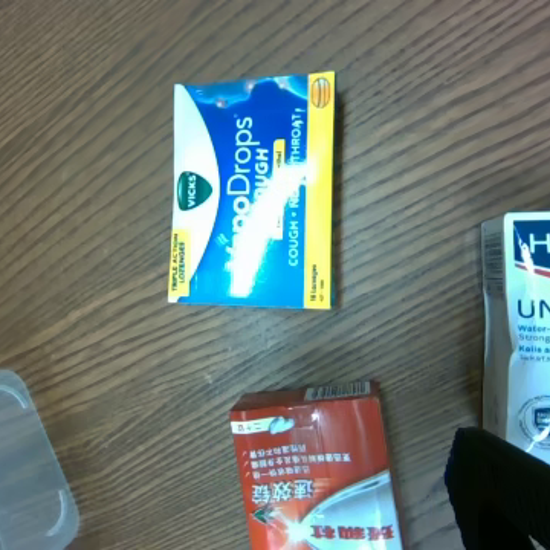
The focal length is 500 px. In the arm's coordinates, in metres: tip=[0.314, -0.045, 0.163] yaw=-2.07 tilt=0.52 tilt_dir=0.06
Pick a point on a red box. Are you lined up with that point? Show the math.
Red box: pixel (309, 434)
Going straight down, the gripper lands at: (301, 342)
Gap right in the image ≈ 0.007 m
Gap up in the image ≈ -0.038 m
Image right, in the arm's axes = (cos(yaw), sin(yaw)) = (cos(-2.07), sin(-2.07)) = (-0.479, -0.878)
Image up, in the arm's axes = (-sin(yaw), cos(yaw)) = (0.878, -0.479)
Move = gap right × image right + gap up × image up = 0.007 × (-0.479, -0.878) + (-0.038) × (0.878, -0.479) = (-0.037, 0.012) m
Target = tip + move = (0.314, -0.045) + (-0.037, 0.012) = (0.277, -0.033) m
Length of the move = √((-0.037)² + 0.012²) = 0.039 m
Lined up (within 0.02 m)? 0.039 ≥ 0.02, so no
